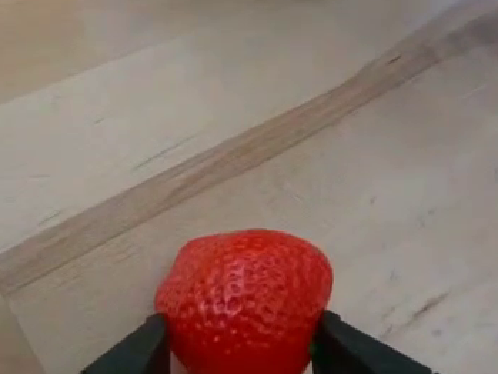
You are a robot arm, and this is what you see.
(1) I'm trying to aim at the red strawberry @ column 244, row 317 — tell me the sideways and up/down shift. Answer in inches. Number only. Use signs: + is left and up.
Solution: [0.0, 0.4]
